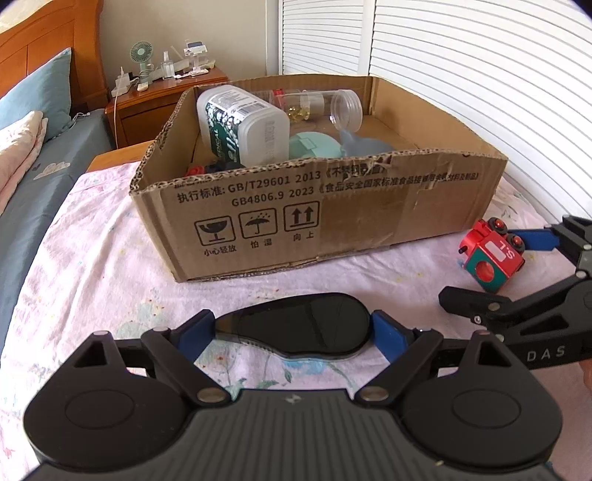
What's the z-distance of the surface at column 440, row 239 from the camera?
~0.201 m

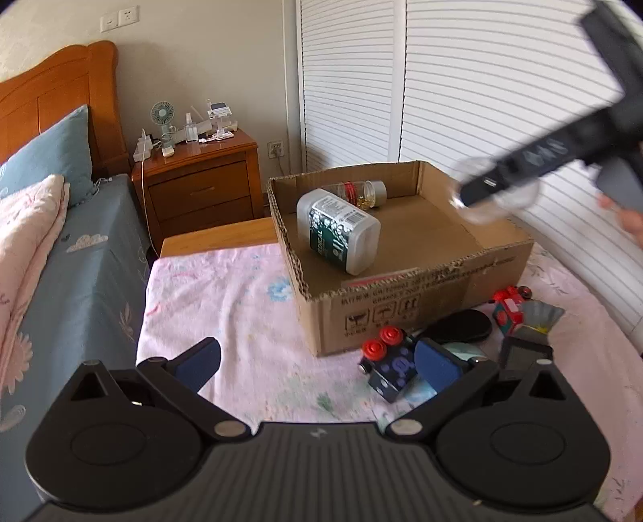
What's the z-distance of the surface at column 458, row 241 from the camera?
~0.359 m

